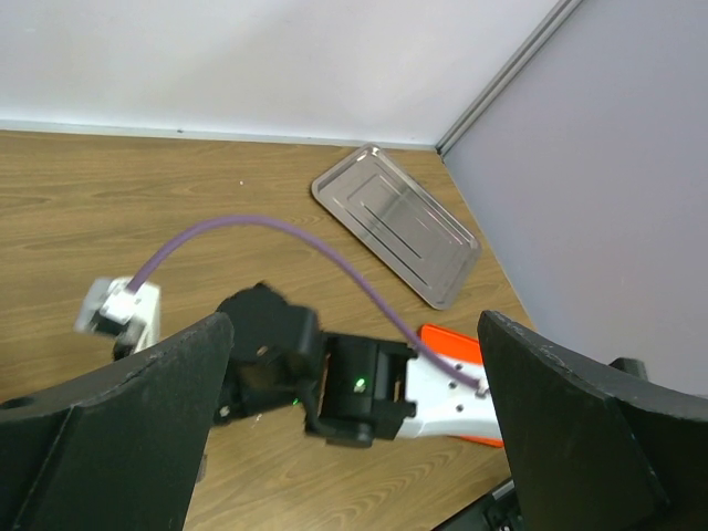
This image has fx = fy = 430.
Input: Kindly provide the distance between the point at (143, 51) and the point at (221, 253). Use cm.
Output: From the point at (143, 51) to the point at (221, 253) it is 29.8 cm.
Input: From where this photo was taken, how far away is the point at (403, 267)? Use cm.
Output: From the viewpoint of this photo, the point at (403, 267) is 81.4 cm away.
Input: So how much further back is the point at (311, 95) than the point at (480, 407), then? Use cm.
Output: Compared with the point at (480, 407), the point at (311, 95) is farther from the lens by 44.1 cm.
